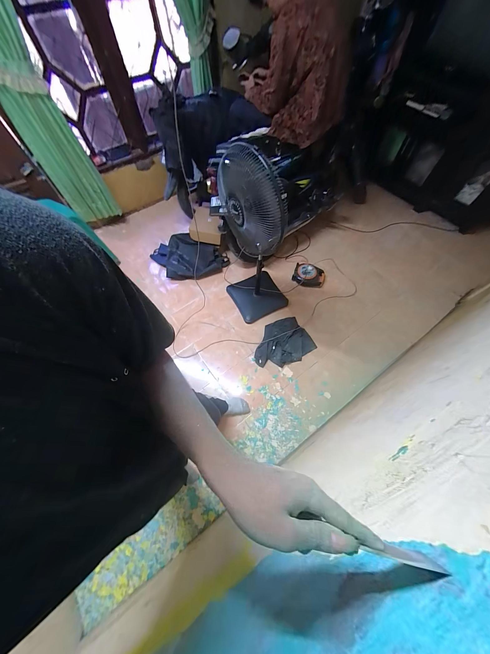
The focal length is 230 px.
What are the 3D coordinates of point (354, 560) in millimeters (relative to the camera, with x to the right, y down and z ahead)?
(141, 301, 303)

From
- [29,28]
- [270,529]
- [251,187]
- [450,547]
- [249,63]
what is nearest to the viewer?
[270,529]

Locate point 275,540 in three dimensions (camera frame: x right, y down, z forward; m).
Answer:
(0.026, 0.180, 0.199)

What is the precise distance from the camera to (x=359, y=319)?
66.40 inches

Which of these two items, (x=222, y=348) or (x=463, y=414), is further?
(x=222, y=348)

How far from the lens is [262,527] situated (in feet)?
0.67

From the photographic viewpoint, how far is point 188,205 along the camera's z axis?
6.113 ft

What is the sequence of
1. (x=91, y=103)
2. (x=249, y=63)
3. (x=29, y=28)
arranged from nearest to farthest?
(x=29, y=28)
(x=91, y=103)
(x=249, y=63)

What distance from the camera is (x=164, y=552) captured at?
112.6cm

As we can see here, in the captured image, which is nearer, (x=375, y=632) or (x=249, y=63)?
(x=375, y=632)

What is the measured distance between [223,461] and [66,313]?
0.19 meters

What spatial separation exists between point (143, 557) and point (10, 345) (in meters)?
1.50

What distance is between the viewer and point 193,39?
1.36 meters

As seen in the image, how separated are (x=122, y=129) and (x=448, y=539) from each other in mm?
2308

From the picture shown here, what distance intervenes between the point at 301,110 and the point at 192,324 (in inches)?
54.43

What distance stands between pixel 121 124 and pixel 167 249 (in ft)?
2.69

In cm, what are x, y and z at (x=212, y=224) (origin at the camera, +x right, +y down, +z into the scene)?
(-25.5, -79.1, 181.7)

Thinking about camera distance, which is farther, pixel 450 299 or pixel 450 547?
pixel 450 299

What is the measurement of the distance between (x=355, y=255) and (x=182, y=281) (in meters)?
1.51

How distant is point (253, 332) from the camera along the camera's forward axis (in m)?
1.63

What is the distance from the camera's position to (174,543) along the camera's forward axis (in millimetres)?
1142

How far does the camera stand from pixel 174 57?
1.51 metres

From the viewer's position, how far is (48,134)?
131.9 cm
